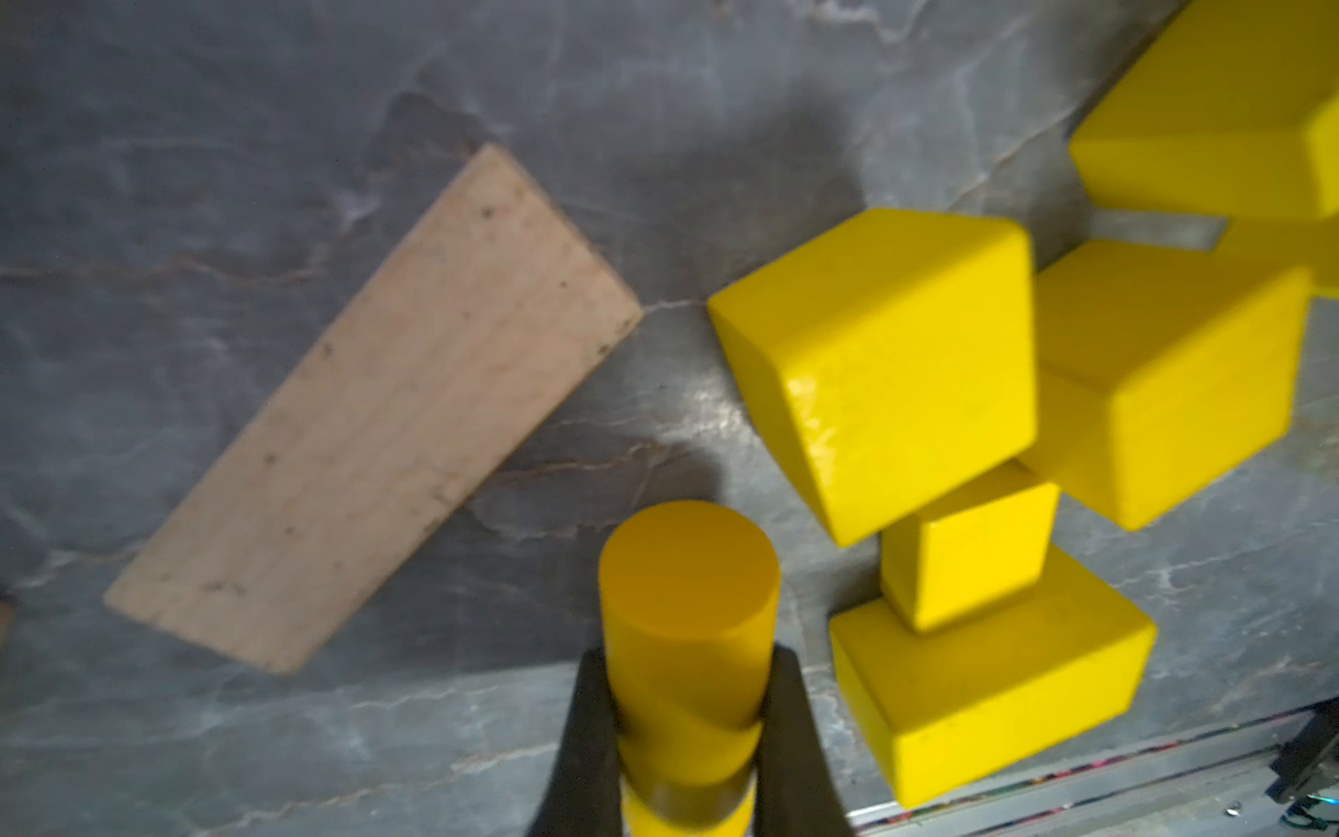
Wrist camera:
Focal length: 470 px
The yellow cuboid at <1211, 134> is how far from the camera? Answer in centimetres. Approximately 6 centimetres.
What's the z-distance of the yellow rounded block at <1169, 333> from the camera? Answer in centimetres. Approximately 6 centimetres.
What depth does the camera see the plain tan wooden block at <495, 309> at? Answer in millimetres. Approximately 56 millimetres.
